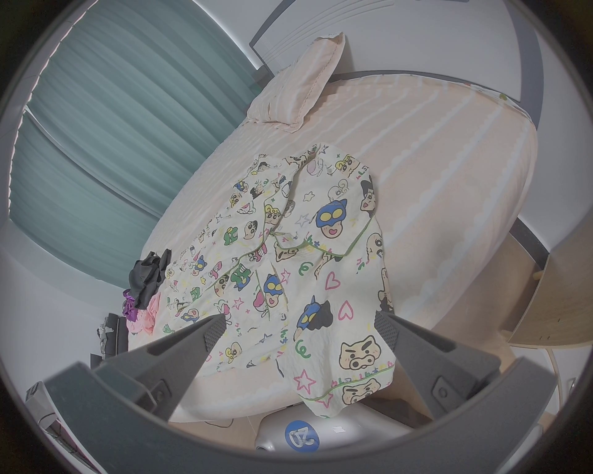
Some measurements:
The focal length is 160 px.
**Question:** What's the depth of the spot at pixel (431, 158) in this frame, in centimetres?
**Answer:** 18.8 centimetres.

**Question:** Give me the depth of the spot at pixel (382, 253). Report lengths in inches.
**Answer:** 6.8 inches.

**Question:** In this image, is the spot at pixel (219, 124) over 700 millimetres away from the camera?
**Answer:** Yes.

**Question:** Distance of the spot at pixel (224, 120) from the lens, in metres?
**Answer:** 1.214 metres.

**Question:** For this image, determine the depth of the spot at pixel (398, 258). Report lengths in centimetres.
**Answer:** 16.6 centimetres.

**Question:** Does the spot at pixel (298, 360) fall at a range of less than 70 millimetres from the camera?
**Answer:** No.

